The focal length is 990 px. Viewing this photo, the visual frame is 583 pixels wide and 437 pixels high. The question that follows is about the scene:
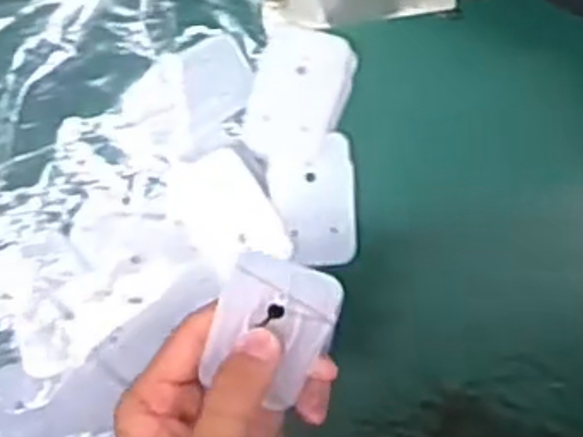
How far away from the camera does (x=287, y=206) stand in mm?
515

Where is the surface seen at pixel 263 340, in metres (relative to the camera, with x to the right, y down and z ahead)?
(-0.011, 0.048, 0.389)

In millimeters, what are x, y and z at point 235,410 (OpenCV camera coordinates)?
(-22, 76, 388)

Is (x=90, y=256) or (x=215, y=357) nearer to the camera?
(x=215, y=357)

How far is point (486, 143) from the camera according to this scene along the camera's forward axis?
52.5 cm

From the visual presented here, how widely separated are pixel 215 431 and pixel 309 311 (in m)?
0.060

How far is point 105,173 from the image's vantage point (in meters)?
0.502

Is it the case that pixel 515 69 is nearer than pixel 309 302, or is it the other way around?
pixel 309 302

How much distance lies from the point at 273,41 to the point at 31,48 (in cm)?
12.3

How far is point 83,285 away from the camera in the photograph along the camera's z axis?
511 millimetres

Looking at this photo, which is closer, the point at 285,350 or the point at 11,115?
the point at 285,350

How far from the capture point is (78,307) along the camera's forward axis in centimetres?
52.3

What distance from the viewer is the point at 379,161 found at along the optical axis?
519 millimetres

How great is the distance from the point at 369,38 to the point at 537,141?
0.104 meters

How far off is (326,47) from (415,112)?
0.190ft

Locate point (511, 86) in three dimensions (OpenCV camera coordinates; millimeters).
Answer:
(115, -69, 521)

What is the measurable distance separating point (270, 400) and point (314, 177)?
5.98 inches

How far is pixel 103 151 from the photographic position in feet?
1.637

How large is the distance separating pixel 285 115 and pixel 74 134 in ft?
0.354

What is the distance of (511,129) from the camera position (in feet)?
1.719

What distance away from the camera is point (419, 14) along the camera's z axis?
511mm
